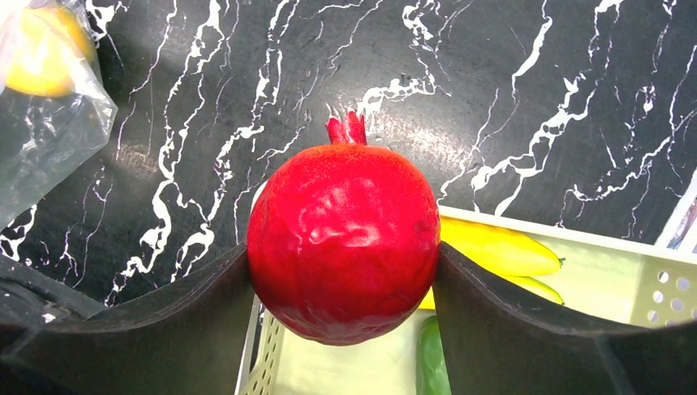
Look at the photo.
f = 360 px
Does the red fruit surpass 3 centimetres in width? yes
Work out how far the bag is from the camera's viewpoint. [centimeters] 23.8 centimetres
